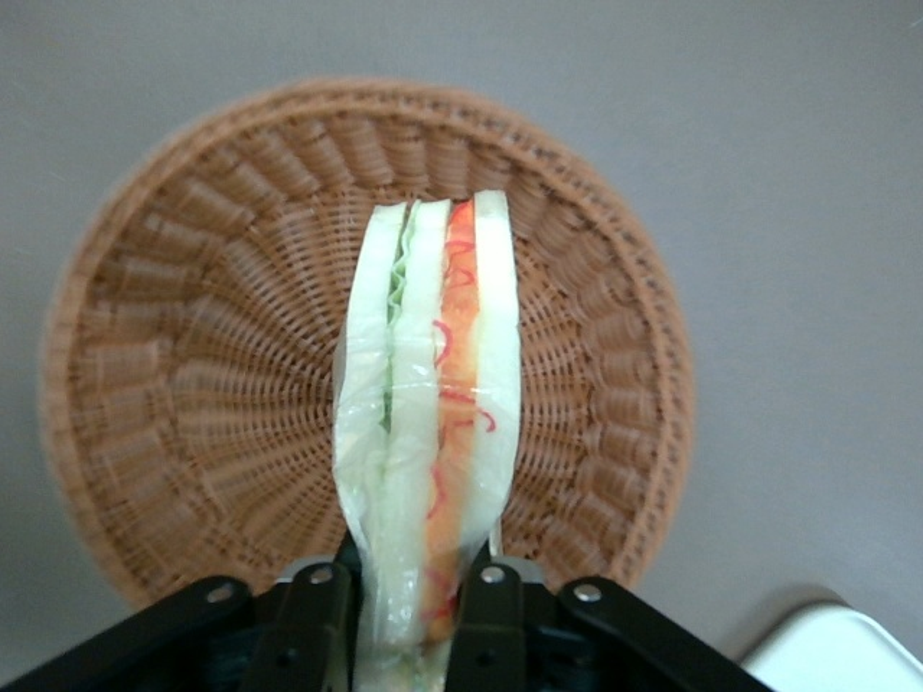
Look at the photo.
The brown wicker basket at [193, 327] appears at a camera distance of 28.8 centimeters.
